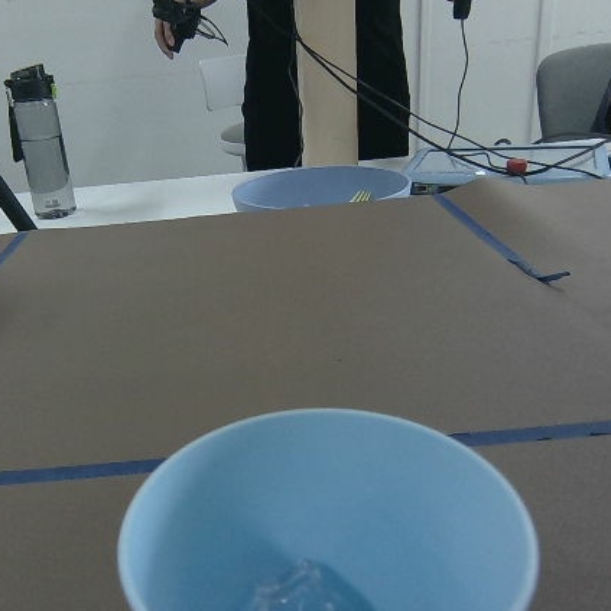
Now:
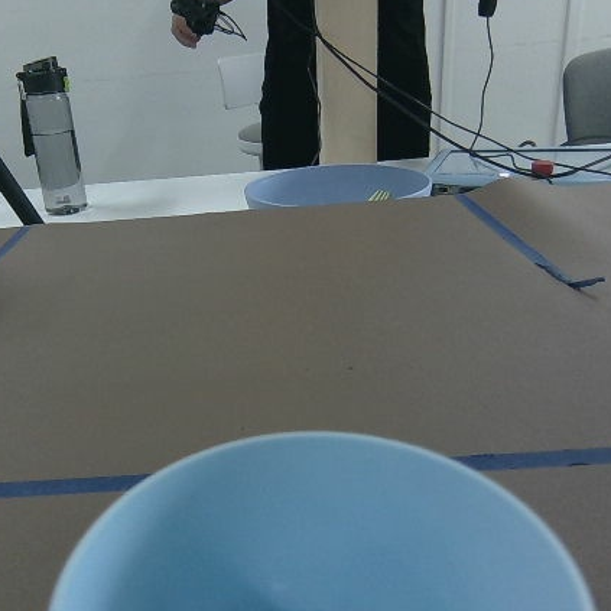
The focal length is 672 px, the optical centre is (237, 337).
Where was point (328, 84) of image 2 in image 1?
[309, 86]
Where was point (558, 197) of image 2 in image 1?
[530, 195]
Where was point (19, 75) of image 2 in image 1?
[7, 83]
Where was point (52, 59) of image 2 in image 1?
[39, 67]
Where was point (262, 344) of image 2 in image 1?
[257, 339]
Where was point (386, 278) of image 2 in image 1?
[370, 275]
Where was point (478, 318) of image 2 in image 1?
[455, 311]
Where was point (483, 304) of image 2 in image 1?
[459, 298]
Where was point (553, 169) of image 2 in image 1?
[527, 167]
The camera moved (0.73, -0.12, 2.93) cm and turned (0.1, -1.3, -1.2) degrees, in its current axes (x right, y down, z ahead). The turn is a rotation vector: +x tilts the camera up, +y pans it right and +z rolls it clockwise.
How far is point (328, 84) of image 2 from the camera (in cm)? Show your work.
In image 1: (309, 86)
Lens distortion: small
With the camera's turn undone = (309, 86) rotated by (-0.1, 1.3, 1.2) degrees = (330, 88)
Shift in y = 88 - 84 = 4 px, too small to triangulate
Depth by eye ≈ 112.0 cm
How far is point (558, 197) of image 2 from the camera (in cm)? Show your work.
In image 1: (530, 195)
Lens distortion: small
With the camera's turn undone = (530, 195) rotated by (-0.1, 1.3, 1.2) degrees = (551, 201)
Shift in x = 551 - 558 = -7 px, too small to triangulate
Depth by eye ≈ 58.1 cm
